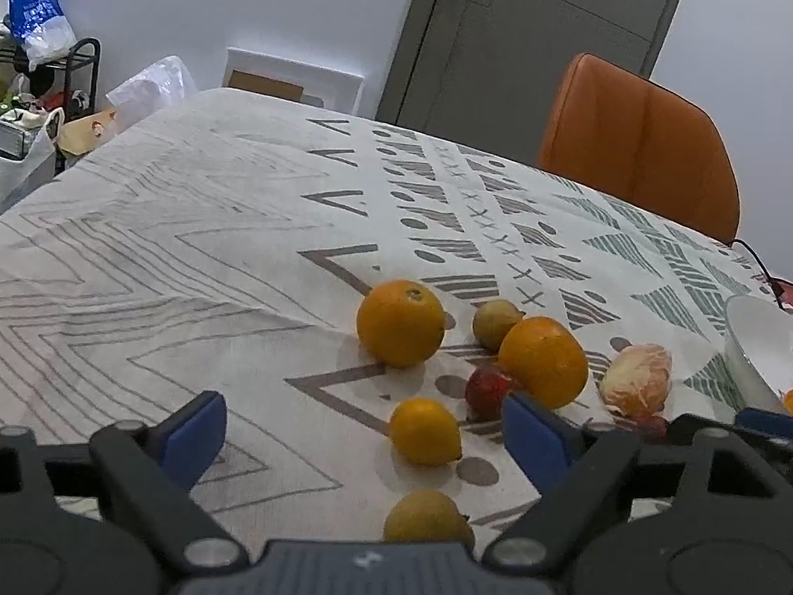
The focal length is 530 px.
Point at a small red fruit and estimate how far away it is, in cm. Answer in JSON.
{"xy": [486, 391], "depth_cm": 20.6}
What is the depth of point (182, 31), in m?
1.541
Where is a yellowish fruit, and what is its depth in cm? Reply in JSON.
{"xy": [427, 518], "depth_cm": 14.1}
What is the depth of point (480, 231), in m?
0.369
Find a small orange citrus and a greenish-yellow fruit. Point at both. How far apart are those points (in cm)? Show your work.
Small orange citrus: at (425, 430), depth ≈ 17.9 cm
Greenish-yellow fruit: at (495, 323), depth ≈ 25.0 cm
Offset across the image ≈ 5.2 cm
Depth offset = 25.0 - 17.9 = 7.1 cm
Total distance = √(offset across the image² + depth offset²) = √(5.2² + 7.1²) = 8.8 cm
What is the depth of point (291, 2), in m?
1.512
